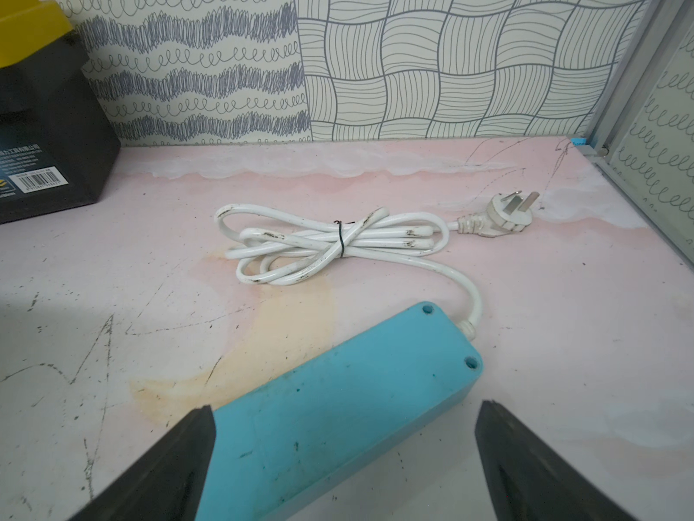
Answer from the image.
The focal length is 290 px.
Q1. What distance separates the spot at column 73, row 53 from the power strip near column 380, row 361 in metres? A rough figure will do. Use a full sentence.
A1. The distance separating the spot at column 73, row 53 and the power strip near column 380, row 361 is roughly 0.45 m.

Q2. Assess if the spot at column 118, row 36 is at a larger distance from the camera than the spot at column 218, row 503.
A2. yes

Q3. From the camera's point of view, is the spot at column 299, row 335 more than 0.4 m away?
A3. no

Q4. So how much further back is the spot at column 73, row 53 than the spot at column 82, row 303, then in metres? A rough figure will do. Use a full sentence.
A4. Relative to the camera, the spot at column 73, row 53 is deeper than the spot at column 82, row 303 by 0.08 m.

Q5. How much further away from here is the spot at column 98, row 30 than the spot at column 265, row 360 in metres? A rough figure will do. Use a full sentence.
A5. In this image, the spot at column 98, row 30 is behind the spot at column 265, row 360 by roughly 0.16 m.

